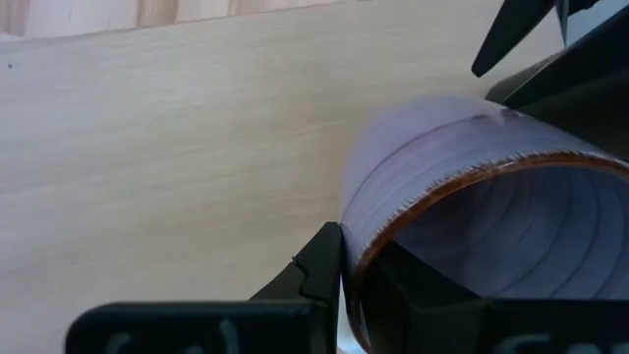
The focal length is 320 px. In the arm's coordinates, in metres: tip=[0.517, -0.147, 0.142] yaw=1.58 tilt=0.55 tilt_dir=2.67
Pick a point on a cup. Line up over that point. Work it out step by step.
Cup: at (432, 147)
Spot straight below the gripper: (346, 235)
Gap right in the picture ≈ 0.015 m
Gap up in the picture ≈ 0.025 m
Picture right, in the arm's axes = (cos(yaw), sin(yaw)) = (cos(1.58), sin(1.58)) = (-0.009, 1.000)
Picture up, in the arm's axes = (-sin(yaw), cos(yaw)) = (-1.000, -0.009)
Move = gap right · picture right + gap up · picture up = 0.015 · (-0.009, 1.000) + 0.025 · (-1.000, -0.009) = (-0.025, 0.015) m
New position = tip + move = (0.517, -0.147) + (-0.025, 0.015) = (0.492, -0.132) m
Length of the move = √((-0.025)² + 0.015²) = 0.029 m
Lined up before moving (within 0.02 m)? 0.029 ≥ 0.02, so no
